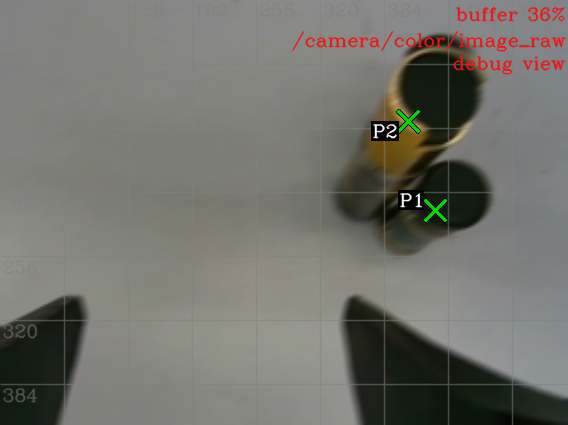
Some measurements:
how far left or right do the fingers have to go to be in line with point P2 right 8.3 cm
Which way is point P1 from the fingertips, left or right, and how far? right 11.9 cm
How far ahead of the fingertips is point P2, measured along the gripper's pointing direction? 10.3 cm
